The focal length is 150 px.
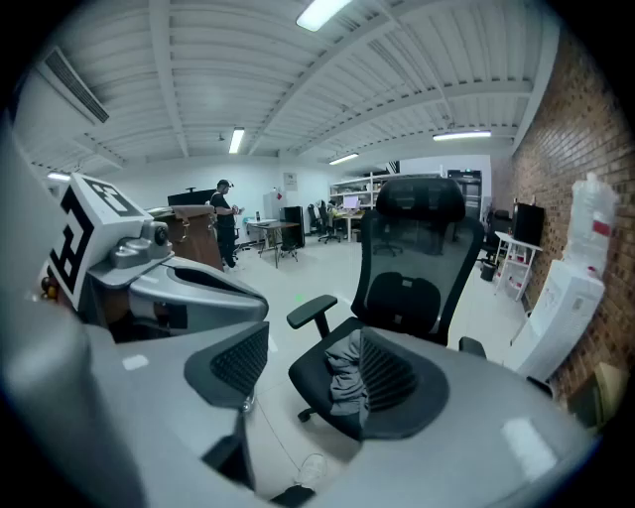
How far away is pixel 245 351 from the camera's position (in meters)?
0.078

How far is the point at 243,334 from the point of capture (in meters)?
0.080

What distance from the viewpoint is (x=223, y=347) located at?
2.52 inches

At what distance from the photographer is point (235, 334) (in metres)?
0.077

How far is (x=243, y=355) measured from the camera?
0.249 feet
